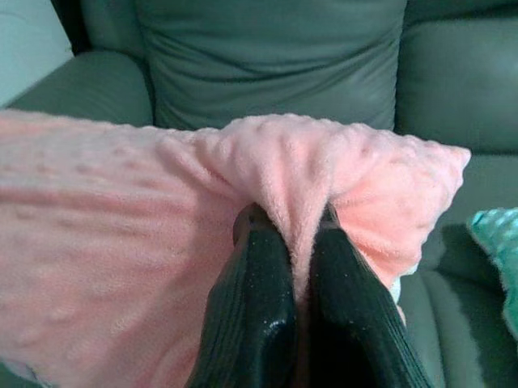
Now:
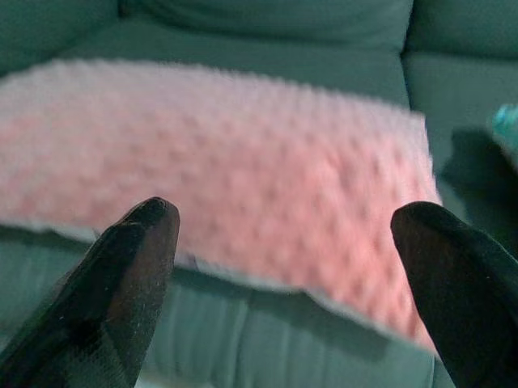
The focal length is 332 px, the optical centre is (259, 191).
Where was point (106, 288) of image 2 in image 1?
on the gripper
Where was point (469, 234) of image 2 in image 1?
on the gripper
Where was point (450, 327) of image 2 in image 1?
on the gripper
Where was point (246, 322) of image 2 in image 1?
out of view
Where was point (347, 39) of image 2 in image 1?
hidden
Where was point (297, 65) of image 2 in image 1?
hidden
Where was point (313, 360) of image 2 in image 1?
out of view
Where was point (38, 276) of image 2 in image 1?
out of view
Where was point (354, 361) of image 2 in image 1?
out of view
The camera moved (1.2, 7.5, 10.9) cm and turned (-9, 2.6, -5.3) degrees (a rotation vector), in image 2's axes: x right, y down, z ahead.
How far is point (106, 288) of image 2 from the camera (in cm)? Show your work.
Same point in image 1: it moves with the camera, so can't triangulate
Depth ≈ 6.1 cm
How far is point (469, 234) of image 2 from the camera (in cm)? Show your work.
Same point in image 1: it moves with the camera, so can't triangulate
Depth ≈ 7.4 cm
